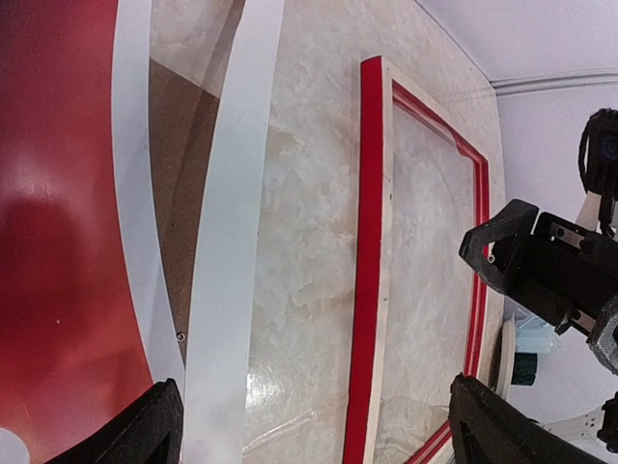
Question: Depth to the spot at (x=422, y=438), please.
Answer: 14.5 in

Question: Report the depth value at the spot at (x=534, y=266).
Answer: 8.0 in

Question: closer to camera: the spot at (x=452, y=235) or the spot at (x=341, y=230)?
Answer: The spot at (x=341, y=230)

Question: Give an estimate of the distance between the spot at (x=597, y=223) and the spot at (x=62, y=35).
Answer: 12.4 in

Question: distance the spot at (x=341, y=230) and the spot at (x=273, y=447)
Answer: 6.1 in

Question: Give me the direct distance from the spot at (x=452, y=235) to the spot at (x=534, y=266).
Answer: 7.8 in

